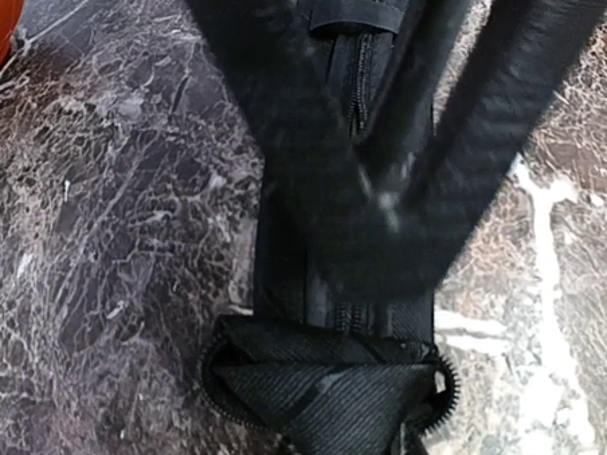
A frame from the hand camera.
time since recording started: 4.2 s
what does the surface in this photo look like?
it's a dark, marble-like surface with pale veins and some shiny glare.
camera to the spot located at column 325, row 392 distance pls
Give it in centimetres.
7.8
Is point column 35, row 345 less than 20 centimeters from the camera? (yes/no)
Yes.
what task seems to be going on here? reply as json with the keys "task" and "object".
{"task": "handling or picking up an item with a gripper", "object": "black fabric item with a zipper"}
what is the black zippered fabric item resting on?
it's lying on the marbled surface, below the black gripper.
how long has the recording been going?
4.2 seconds
Could you work out the distance between point column 35, row 345 and the spot located at column 325, row 392, in centimetres?
9.4
